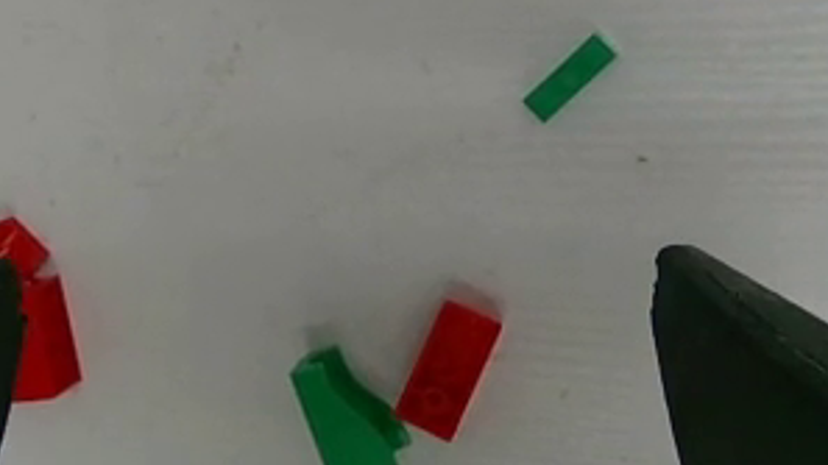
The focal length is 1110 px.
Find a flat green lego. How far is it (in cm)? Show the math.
Location: (570, 76)
Opposite edges: (530, 113), (609, 42)
Span in pixels = √((609 − 530)² + (113 − 42)²) = 106 px
Physical span ≈ 2.5 cm
Distance from the camera = focal length × physical span / span in pixels = 1110 × 2.5 / 106 = 26.2 cm
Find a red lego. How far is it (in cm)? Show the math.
Location: (450, 366)
Opposite edges: (419, 431), (480, 299)
Span in pixels = √((480 − 419)² + (431 − 299)²) = 145 px
Physical span ≈ 3.6 cm
Distance from the camera = focal length × physical span / span in pixels = 1110 × 3.6 / 145 = 27.6 cm
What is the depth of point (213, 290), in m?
0.299
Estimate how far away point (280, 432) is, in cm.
30.0
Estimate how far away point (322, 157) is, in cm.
28.6
